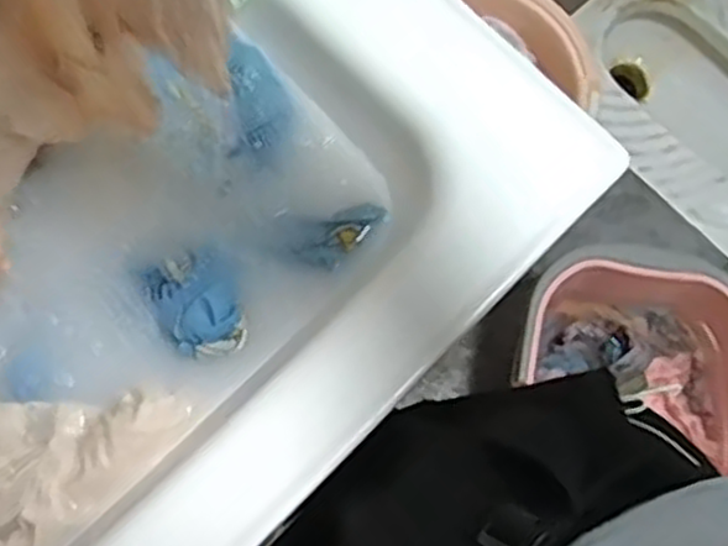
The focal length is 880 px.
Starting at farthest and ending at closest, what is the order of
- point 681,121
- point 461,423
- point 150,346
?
point 681,121 → point 150,346 → point 461,423

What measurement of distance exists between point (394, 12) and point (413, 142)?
3.48 inches

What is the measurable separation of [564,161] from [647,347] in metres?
0.744

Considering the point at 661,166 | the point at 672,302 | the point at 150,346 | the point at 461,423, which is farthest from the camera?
the point at 661,166

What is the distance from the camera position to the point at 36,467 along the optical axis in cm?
52.9

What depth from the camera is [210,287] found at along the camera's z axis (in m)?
0.564

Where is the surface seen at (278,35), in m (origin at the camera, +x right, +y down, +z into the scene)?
(-0.058, -0.162, 0.592)

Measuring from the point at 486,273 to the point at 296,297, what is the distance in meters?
0.124

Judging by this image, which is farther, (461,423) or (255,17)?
(255,17)

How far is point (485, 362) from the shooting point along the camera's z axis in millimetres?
1311

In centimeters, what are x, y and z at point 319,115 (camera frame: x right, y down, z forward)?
(-3.1, -10.9, 60.5)

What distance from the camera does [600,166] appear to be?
1.831 feet

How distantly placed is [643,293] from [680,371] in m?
0.117

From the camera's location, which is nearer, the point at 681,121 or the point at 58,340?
the point at 58,340

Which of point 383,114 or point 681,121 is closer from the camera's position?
point 383,114

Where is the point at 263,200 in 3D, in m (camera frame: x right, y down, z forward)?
(-0.066, -0.048, 0.585)

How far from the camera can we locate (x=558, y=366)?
120.4 cm

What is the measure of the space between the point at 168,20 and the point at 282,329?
24.2cm

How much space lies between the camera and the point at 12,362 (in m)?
0.552

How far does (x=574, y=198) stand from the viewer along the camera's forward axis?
56.3cm

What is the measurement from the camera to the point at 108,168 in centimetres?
57.9

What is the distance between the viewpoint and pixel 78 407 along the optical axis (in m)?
0.544

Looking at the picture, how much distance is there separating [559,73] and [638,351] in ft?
1.339
